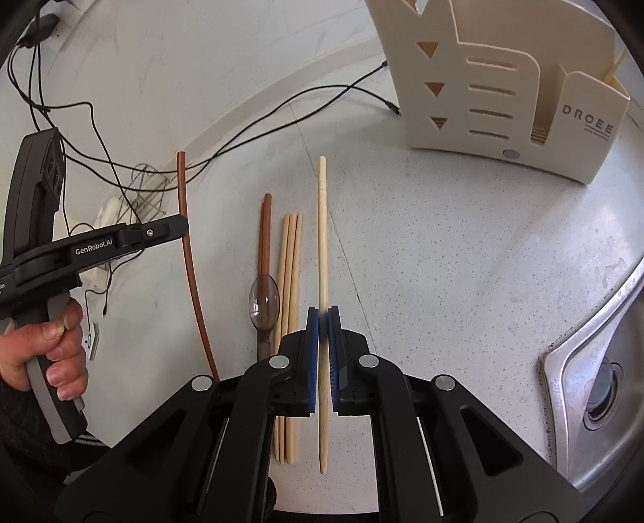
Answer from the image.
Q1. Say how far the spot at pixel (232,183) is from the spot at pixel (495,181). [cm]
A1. about 32.2cm

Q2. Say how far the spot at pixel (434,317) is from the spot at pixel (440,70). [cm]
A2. about 18.3cm

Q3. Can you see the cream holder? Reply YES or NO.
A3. YES

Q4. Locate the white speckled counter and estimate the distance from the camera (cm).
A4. (463,262), 16.9cm

